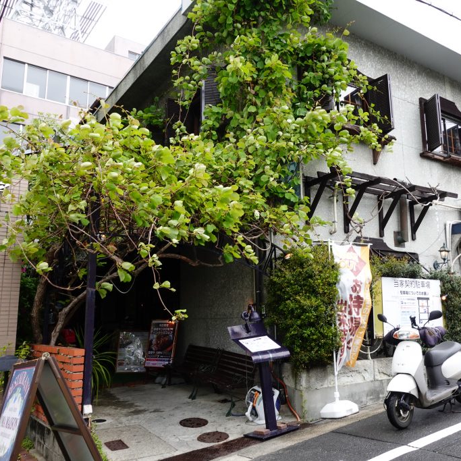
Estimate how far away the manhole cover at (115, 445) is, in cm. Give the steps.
Edge pixels: (104, 443), (128, 447)
Real size ≈ 33.1 cm
Size in pixels = √((128 - 104)² + (447 - 443)²) = 24 px
Focal length ≈ 470 px
Depth = focal length × real size / size in pixels = 470 × 33.1 / 24 = 648.2 cm
